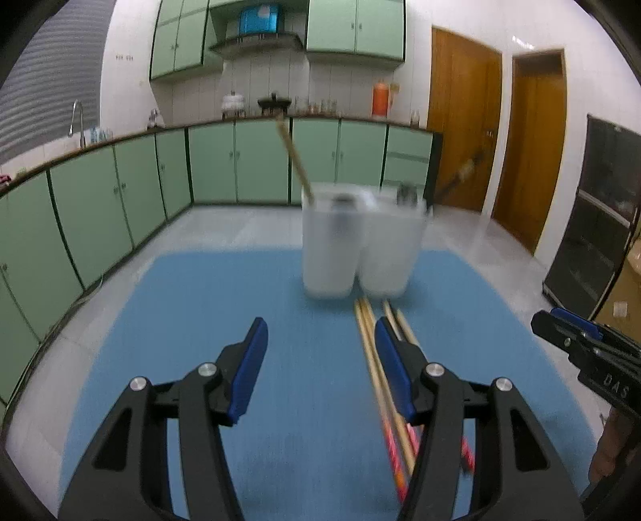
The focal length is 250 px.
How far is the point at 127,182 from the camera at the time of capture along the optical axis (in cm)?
116.3

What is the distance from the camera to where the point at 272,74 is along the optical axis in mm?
1902

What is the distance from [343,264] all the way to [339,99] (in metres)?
2.375

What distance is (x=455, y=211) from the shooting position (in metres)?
2.443

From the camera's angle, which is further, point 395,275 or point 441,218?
point 441,218

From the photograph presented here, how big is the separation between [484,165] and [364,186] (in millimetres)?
1633

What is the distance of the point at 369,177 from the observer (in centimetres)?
191.5

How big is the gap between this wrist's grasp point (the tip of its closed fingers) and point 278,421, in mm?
117

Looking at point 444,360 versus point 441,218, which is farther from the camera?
point 441,218

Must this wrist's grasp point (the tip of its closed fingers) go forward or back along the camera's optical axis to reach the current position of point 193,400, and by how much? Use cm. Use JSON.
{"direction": "back", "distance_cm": 7.4}

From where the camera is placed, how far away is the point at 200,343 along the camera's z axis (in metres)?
0.241

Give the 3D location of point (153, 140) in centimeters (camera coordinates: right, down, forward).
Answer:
(-124.5, -91.2, 133.2)

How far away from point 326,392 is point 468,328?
0.205 m

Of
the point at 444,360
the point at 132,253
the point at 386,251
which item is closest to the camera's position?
the point at 444,360

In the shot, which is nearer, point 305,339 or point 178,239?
point 305,339

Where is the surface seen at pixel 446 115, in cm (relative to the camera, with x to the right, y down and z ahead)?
(131.3, -156.1, 200.4)

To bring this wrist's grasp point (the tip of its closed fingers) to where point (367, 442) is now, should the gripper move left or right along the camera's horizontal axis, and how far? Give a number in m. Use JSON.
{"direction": "right", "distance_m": 0.038}

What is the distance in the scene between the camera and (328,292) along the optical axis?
0.322 metres

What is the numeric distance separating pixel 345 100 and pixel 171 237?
2.004 m

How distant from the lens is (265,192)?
2.043m

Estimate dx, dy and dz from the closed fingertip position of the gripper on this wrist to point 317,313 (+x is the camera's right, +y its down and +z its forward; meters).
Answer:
(-0.006, 0.026, 0.166)

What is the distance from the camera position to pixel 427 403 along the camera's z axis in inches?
2.56

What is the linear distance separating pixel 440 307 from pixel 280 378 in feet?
0.763

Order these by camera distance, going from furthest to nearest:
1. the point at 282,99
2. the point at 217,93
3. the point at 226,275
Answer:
1. the point at 217,93
2. the point at 282,99
3. the point at 226,275

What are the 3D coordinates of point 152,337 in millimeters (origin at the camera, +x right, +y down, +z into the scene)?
(-204, 88, 235)

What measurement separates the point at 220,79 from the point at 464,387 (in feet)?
9.627

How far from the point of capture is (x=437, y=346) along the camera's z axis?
0.254 m
